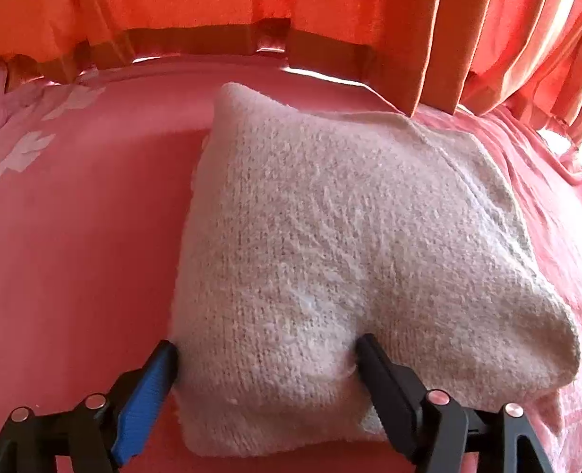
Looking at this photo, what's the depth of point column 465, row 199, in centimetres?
It's about 15.8 centimetres away.

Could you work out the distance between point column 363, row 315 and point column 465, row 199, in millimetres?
About 109 millimetres.

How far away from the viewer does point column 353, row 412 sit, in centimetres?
About 9.3 centimetres from the camera.

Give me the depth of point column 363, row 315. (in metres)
I'd estimate 0.112 metres.

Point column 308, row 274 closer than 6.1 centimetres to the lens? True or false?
False

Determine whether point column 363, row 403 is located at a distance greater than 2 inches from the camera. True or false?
True

